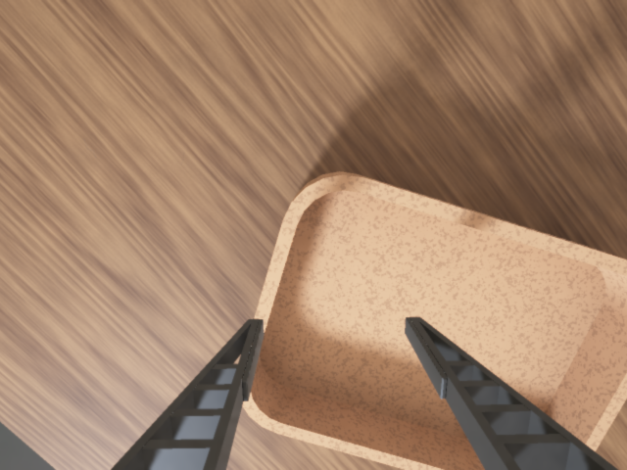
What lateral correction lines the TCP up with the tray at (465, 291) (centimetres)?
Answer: From here, 6.5 centimetres right.
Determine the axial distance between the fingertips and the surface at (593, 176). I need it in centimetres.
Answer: Still 4.2 centimetres.
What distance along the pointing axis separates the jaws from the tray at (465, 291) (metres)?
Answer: The tray at (465, 291) is 0.041 metres ahead.
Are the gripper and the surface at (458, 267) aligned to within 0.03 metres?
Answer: no
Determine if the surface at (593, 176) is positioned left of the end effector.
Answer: no
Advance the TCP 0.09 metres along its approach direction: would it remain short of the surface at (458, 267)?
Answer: no
